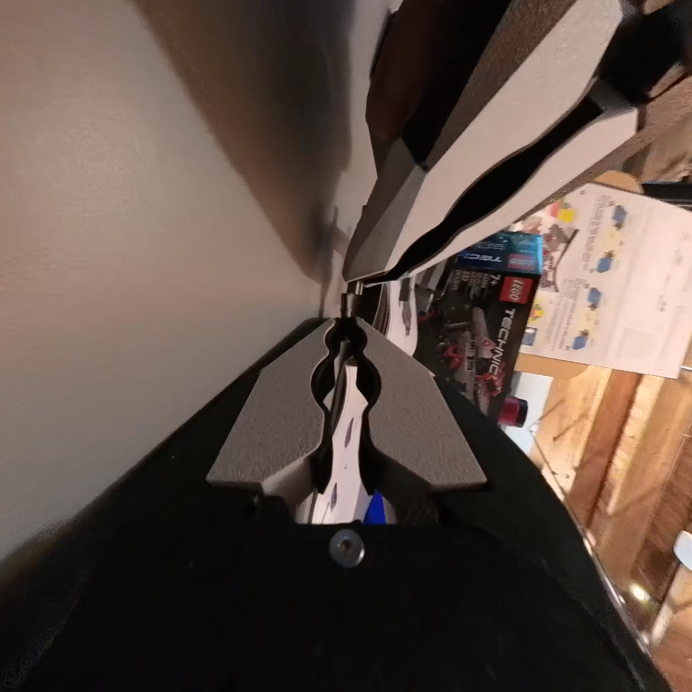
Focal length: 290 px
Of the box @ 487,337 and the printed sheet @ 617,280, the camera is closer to the box.
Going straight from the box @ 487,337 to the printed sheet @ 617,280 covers 316 millimetres.
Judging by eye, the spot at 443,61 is 71 millimetres from the camera.
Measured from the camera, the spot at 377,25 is 132 millimetres away.
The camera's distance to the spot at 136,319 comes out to 62 millimetres.
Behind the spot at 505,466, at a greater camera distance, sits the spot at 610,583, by 3105 millimetres.
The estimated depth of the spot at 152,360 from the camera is 67 millimetres.
